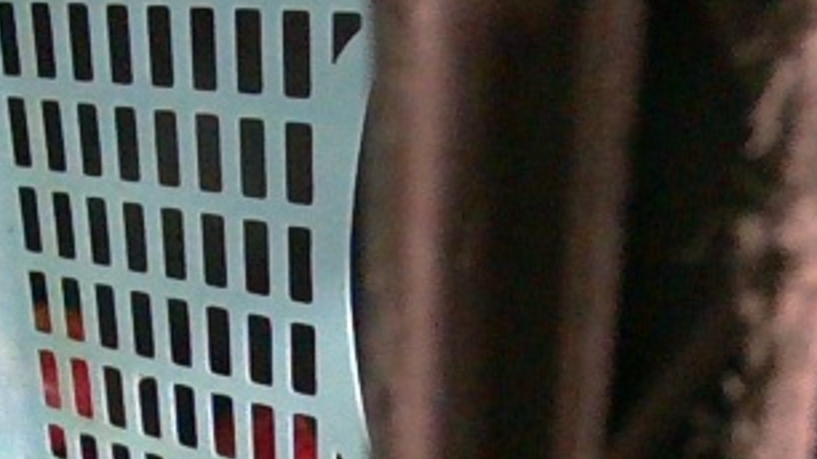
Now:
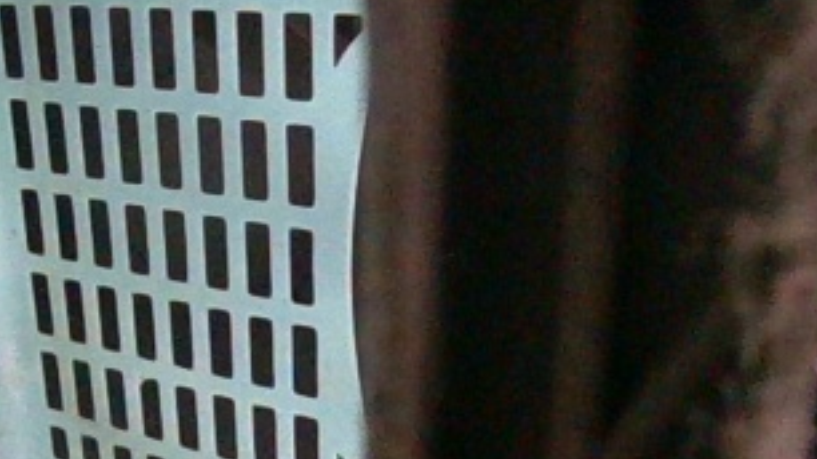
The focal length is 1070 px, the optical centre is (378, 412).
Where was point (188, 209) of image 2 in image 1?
[186, 207]
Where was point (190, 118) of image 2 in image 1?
[189, 116]
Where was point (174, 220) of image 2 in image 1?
[173, 217]
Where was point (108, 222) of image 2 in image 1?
[106, 220]
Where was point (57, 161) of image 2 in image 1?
[55, 159]
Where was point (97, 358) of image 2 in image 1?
[95, 356]
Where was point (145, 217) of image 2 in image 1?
[143, 215]
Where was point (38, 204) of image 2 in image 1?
[36, 202]
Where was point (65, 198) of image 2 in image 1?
[63, 196]
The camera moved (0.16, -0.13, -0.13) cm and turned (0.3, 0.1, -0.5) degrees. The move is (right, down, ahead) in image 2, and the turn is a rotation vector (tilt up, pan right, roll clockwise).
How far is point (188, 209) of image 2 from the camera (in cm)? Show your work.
In image 1: (186, 207)
Lens distortion: small
With the camera's turn undone = (186, 207) rotated by (-0.3, -0.1, 0.5) degrees = (186, 211)
Shift in x = 186 − 188 = -2 px, too small to triangulate
Estimated depth ≈ 28.4 cm
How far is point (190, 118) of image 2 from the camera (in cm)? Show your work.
In image 1: (189, 116)
Lens distortion: small
With the camera's turn undone = (189, 116) rotated by (-0.3, -0.1, 0.5) degrees = (190, 120)
Shift in y = 120 − 118 = 2 px, too small to triangulate
Estimated depth ≈ 27.3 cm
